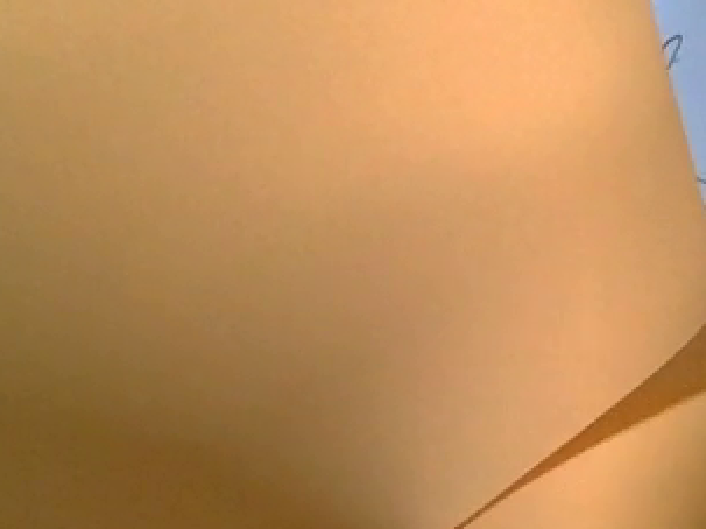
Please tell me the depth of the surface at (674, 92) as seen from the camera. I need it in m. 0.112 meters
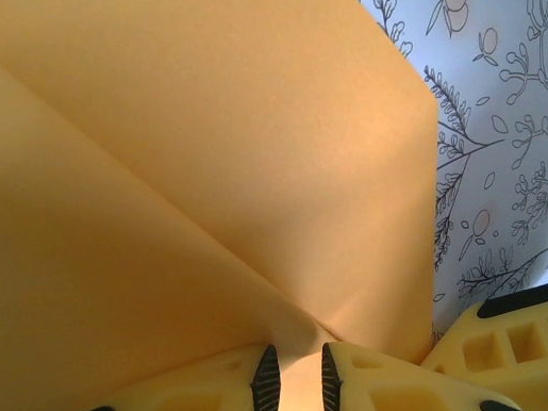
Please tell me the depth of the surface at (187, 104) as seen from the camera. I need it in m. 0.069 meters
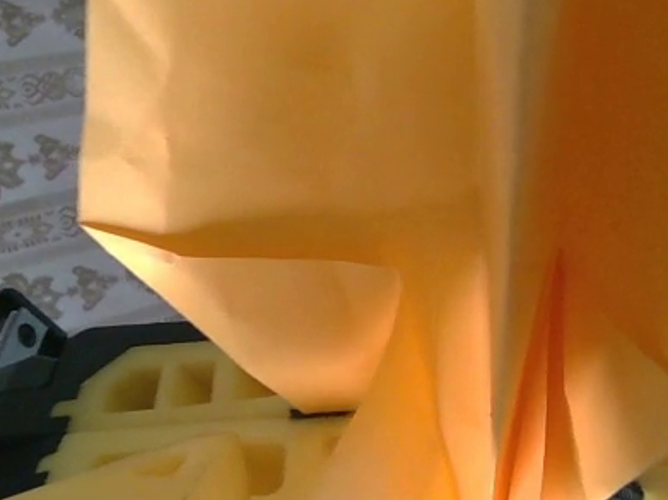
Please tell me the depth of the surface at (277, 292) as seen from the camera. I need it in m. 0.096 meters
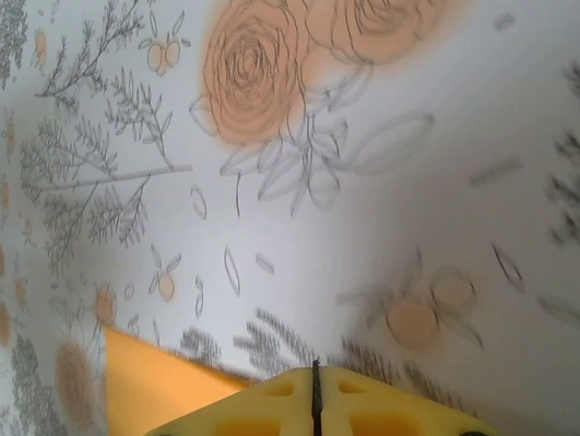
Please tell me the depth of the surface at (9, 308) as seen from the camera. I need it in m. 0.261 meters
